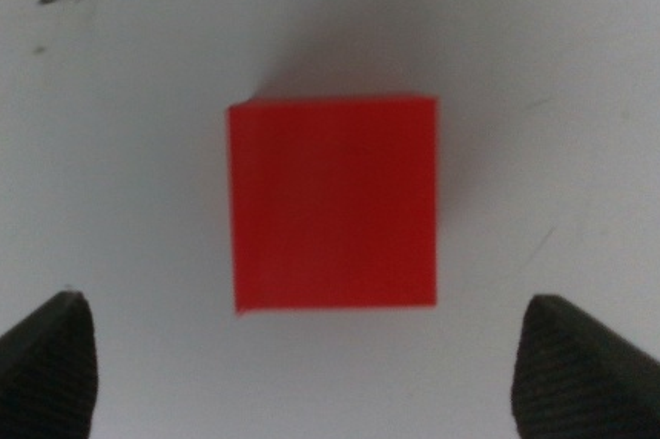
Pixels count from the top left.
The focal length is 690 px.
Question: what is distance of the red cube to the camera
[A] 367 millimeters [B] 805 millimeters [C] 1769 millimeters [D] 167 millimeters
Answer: D

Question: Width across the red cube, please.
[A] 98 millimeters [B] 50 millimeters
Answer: B

